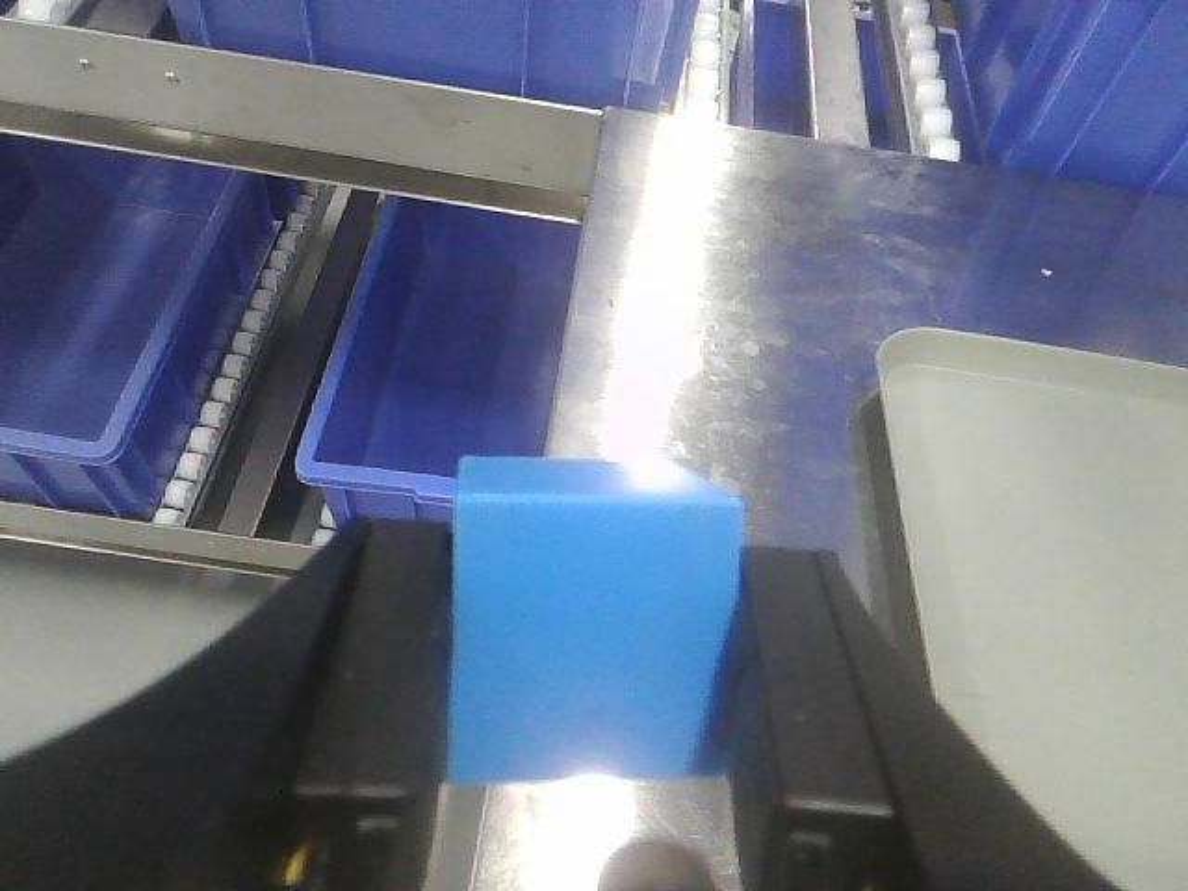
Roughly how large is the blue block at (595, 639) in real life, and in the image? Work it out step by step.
Actual span: about 3.7 cm
Edges: (592, 771), (601, 463)
Span in pixels = sqrt((601 - 592)^2 + (771 - 463)^2) = 308 px
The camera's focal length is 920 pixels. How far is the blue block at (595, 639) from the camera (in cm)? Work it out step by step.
Distance from the camera = focal length * actual span / span in pixels = 920 * 3.7 / 308 = 11.1 cm
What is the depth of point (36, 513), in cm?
90.4
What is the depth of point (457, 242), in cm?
113.0
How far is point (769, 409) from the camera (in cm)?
39.6
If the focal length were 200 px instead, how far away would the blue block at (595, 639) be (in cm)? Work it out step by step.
Distance from the camera = focal length * actual span / span in pixels = 200 * 3.7 / 308 = 2.4 cm
